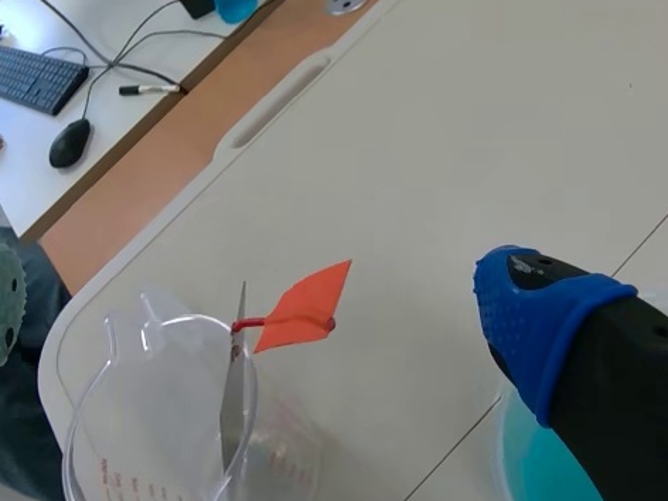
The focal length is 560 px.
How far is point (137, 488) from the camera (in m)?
0.235
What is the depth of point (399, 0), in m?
0.428
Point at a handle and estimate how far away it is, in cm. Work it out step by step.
Position in the image: (313, 64)
Opposite edges: (215, 159), (329, 49)
Size in the image = √((329 − 215)² + (159 − 49)²) = 158 px
Physical size ≈ 12.7 cm
Depth = focal length × physical size ÷ size in the image = 560 × 12.7 ÷ 158 = 45.0 cm
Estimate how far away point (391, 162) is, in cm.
35.5
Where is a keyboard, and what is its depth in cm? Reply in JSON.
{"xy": [36, 81], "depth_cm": 109.9}
